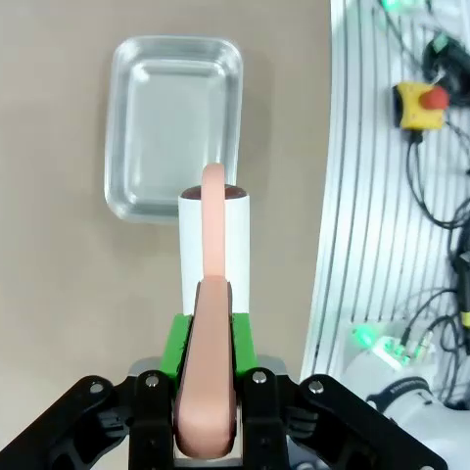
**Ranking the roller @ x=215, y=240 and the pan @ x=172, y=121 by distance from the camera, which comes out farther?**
pan

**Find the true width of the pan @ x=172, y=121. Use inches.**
5.1

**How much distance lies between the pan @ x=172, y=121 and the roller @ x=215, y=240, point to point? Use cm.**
20.6

